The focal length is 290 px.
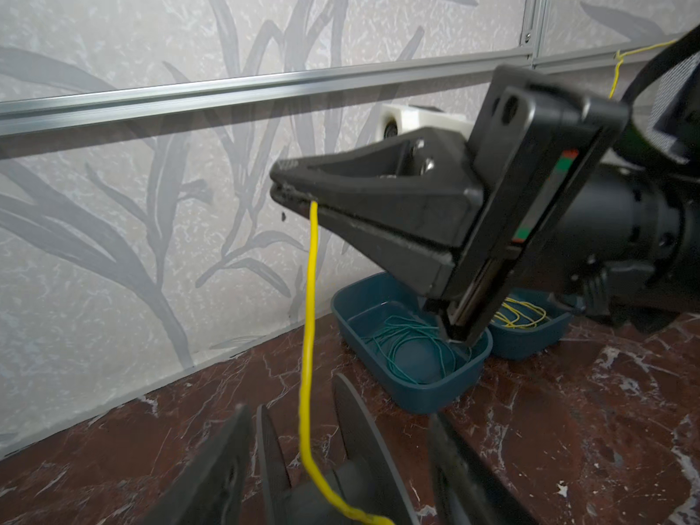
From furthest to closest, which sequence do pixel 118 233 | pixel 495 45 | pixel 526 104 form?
pixel 495 45 > pixel 118 233 > pixel 526 104

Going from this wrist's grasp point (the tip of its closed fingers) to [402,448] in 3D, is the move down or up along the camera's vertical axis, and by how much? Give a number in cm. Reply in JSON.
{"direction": "down", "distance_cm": 16.0}

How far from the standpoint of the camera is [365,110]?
20.96 inches

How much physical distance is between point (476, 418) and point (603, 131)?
38.4cm

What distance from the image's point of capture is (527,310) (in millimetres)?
535

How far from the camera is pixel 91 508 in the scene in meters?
0.332

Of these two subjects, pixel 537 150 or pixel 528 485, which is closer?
pixel 537 150

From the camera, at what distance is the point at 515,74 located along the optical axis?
0.342 feet

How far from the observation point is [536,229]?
4.00 inches

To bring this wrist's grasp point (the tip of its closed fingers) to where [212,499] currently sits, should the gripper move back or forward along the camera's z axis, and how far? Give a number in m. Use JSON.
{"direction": "back", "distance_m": 0.027}

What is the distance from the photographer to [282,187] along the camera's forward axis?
11.7 centimetres

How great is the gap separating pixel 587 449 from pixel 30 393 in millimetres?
749

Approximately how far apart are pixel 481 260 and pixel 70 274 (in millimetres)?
529

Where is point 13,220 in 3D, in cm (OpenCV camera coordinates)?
(-42.1, -4.9, 35.0)

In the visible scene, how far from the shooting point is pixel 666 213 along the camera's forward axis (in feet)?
0.372

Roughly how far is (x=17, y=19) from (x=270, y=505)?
1.647ft

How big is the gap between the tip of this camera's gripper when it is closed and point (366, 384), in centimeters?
36.9

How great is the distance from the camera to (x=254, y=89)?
1.327 ft

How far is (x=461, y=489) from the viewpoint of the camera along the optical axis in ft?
0.221

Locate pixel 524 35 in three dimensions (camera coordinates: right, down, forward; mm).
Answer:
(364, -445, 632)

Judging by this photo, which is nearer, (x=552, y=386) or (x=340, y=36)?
(x=552, y=386)

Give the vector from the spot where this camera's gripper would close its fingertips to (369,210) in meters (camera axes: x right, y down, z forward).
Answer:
(0.011, -0.068, 0.013)

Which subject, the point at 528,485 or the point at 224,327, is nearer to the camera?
the point at 528,485

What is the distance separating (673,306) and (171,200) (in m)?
0.512

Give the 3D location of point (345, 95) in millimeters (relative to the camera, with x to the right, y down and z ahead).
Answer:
(-9, -268, 505)

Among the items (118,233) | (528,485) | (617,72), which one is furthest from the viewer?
(617,72)

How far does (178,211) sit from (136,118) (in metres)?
0.129
